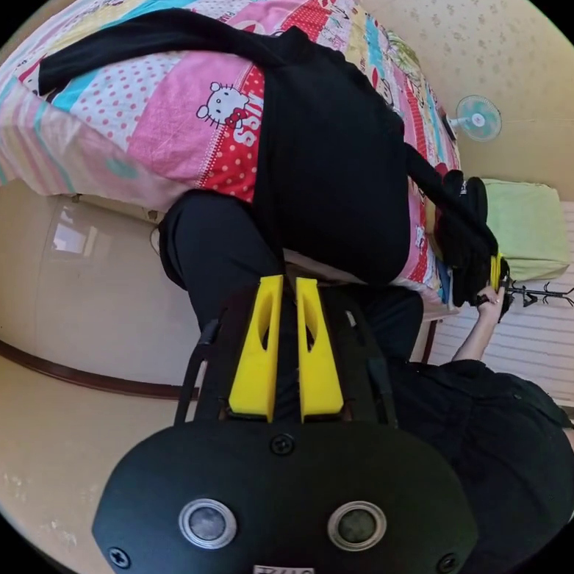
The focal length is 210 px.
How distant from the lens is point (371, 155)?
349 mm

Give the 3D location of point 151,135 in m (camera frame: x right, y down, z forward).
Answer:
(-0.172, -0.189, 0.184)

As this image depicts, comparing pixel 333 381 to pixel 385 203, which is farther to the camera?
pixel 385 203

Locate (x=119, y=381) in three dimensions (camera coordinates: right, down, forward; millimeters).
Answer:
(-655, 366, 600)

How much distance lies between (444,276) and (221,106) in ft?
3.10

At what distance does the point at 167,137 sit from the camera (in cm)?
19.6

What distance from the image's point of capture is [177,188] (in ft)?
0.88

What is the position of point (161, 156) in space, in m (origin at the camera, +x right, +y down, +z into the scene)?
(-0.162, -0.165, 0.205)

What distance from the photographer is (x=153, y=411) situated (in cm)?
63.3

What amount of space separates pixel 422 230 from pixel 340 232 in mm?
398

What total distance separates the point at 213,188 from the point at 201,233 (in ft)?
0.22

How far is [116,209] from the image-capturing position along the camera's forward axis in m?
0.54

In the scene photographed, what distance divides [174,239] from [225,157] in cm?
13.8

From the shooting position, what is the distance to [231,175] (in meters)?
0.26

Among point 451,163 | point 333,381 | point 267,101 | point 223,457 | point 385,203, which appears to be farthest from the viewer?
point 451,163

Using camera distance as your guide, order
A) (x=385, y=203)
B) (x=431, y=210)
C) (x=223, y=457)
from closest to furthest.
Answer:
(x=223, y=457) < (x=385, y=203) < (x=431, y=210)

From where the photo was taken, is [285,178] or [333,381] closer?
[333,381]

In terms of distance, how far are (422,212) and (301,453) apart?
77.8 centimetres

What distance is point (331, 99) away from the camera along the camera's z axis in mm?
281

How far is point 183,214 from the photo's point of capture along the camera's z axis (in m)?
0.27

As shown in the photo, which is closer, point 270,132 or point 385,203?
point 270,132

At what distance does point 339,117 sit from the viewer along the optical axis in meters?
0.29

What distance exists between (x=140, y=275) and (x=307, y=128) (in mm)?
718
